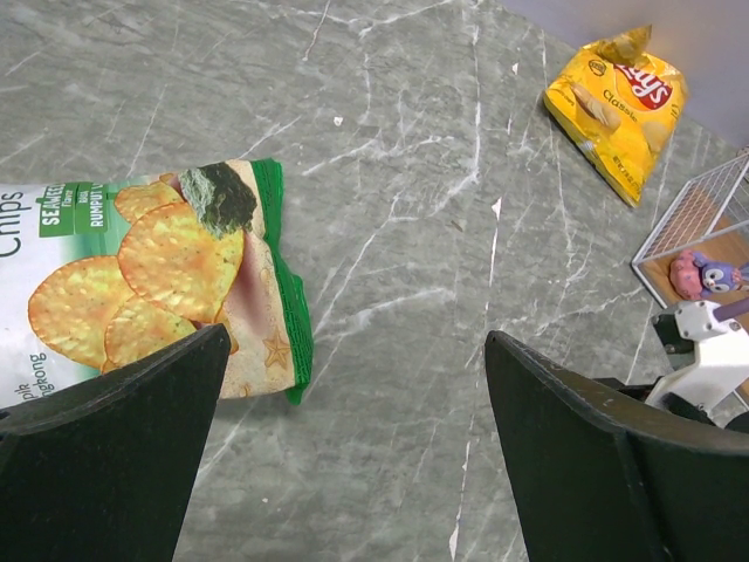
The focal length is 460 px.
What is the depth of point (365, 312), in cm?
37.2
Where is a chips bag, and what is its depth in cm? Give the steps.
Pixel: (617, 98)
Edges: (582, 48), (663, 146)
Span in the image = √((663 - 582)² + (146 - 48)²) = 127 px
Actual span ≈ 15.8 cm
Depth = focal length · actual span / span in the image = 460 · 15.8 / 127 = 57.2 cm
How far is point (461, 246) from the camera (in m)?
0.428
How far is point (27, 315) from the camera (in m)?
0.208
